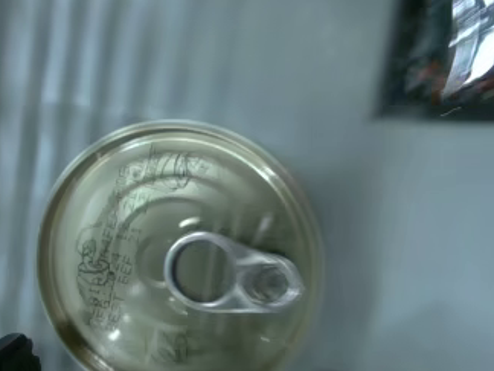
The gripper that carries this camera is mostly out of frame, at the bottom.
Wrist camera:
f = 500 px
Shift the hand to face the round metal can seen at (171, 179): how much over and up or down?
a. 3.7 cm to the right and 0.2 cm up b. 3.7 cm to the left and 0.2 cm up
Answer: b. 3.7 cm to the left and 0.2 cm up
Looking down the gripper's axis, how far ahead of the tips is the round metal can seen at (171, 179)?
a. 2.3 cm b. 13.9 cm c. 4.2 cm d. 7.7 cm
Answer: d. 7.7 cm
